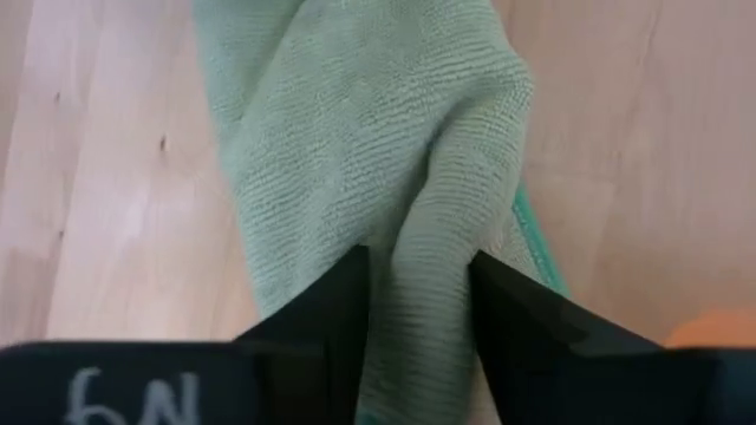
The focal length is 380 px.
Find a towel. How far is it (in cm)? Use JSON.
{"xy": [437, 213], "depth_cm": 10.2}
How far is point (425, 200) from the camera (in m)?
0.105
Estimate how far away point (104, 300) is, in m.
0.197
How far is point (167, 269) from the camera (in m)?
0.188
